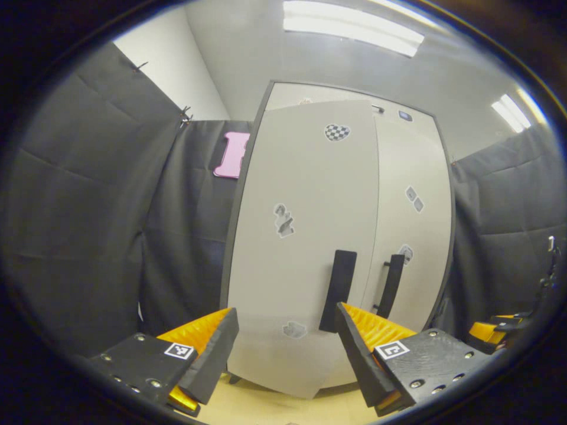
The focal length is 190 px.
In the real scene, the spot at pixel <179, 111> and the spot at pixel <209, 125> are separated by 30 cm, point to point.
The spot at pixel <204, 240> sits 91 cm from the camera.
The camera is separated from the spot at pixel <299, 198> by 34 cm.
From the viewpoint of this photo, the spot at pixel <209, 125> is 108 cm away.
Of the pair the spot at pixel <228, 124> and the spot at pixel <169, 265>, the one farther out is the spot at pixel <228, 124>.
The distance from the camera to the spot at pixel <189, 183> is 97 cm.
